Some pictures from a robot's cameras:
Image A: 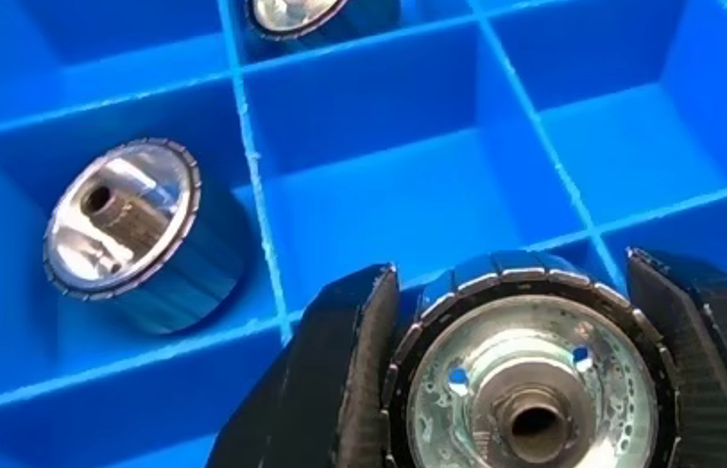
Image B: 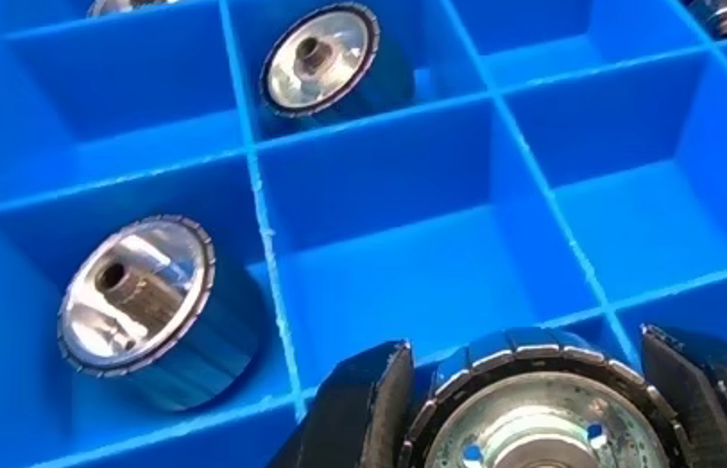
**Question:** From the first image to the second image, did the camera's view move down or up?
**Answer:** up

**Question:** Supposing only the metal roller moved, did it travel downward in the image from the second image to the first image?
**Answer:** no

